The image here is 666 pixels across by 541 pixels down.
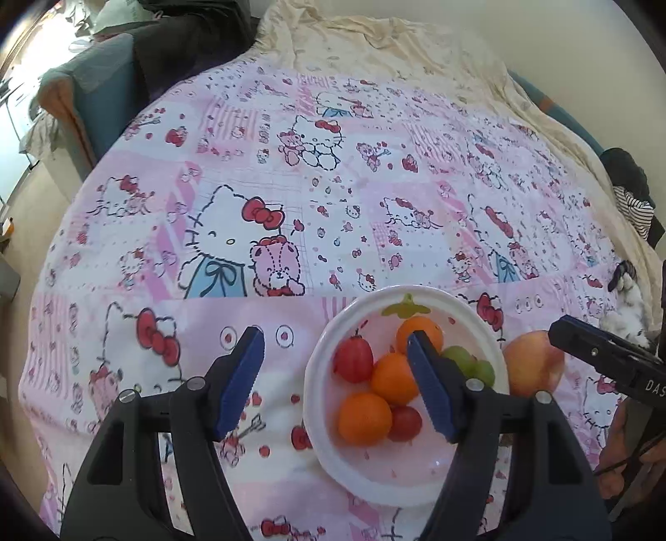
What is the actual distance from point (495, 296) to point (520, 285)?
0.060 m

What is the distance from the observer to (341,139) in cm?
33.9

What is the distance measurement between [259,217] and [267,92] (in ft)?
1.048

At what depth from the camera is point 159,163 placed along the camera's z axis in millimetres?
219

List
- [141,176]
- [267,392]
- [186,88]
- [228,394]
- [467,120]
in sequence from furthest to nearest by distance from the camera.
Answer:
[467,120] > [186,88] > [141,176] > [267,392] > [228,394]

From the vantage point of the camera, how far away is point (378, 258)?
24.6 centimetres

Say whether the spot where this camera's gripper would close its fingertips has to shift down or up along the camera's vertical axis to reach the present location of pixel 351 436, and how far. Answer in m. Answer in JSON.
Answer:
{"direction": "down", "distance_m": 0.079}

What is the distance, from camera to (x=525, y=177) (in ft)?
1.391

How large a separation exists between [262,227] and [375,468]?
235mm

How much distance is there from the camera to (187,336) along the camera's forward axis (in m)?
0.166

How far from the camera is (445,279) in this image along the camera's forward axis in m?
0.250

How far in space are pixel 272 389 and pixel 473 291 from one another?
216mm

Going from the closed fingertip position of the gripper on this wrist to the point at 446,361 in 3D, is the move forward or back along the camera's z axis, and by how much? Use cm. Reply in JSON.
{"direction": "back", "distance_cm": 4.2}

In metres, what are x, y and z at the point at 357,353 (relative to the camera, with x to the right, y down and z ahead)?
(0.017, 0.065, 0.185)

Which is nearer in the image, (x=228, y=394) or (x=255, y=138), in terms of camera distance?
(x=228, y=394)

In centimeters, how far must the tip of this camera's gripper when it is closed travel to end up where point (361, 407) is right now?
6.7

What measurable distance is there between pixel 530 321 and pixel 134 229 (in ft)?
1.463

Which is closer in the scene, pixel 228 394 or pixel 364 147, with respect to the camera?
pixel 228 394

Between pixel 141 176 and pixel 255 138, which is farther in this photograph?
pixel 255 138

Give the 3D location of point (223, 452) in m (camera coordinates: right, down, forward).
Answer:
(-0.085, 0.142, 0.145)

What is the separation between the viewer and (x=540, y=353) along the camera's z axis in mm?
176

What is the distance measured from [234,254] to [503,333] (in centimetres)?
28.9

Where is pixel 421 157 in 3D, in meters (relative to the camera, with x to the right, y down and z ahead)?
(0.134, -0.171, 0.357)

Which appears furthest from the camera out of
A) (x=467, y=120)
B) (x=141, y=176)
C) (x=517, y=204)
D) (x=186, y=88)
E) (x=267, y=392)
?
(x=467, y=120)

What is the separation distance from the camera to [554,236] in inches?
13.28

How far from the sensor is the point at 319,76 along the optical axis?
1.753 feet

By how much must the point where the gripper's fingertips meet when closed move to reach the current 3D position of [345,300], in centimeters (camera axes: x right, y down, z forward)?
(0.9, -0.7, 8.4)
